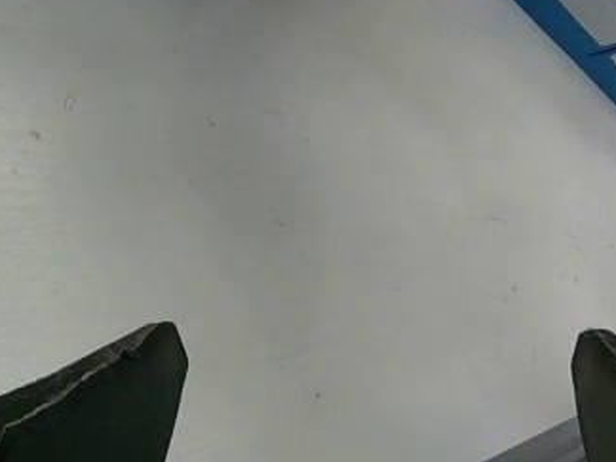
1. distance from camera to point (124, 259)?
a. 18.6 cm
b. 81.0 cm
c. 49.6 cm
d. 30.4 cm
d.
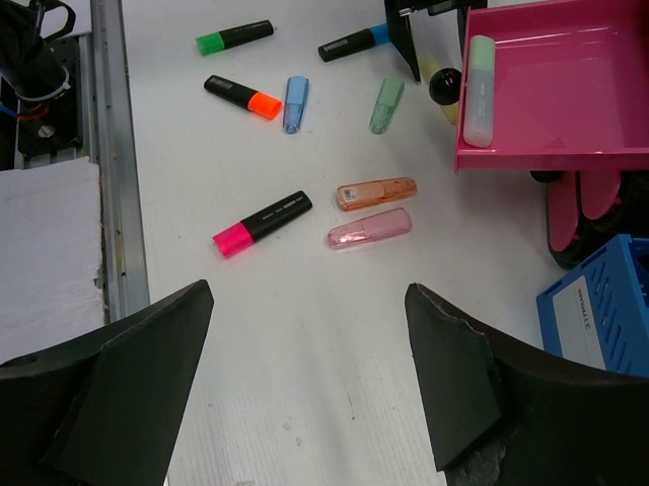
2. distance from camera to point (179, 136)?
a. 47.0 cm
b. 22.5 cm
a.
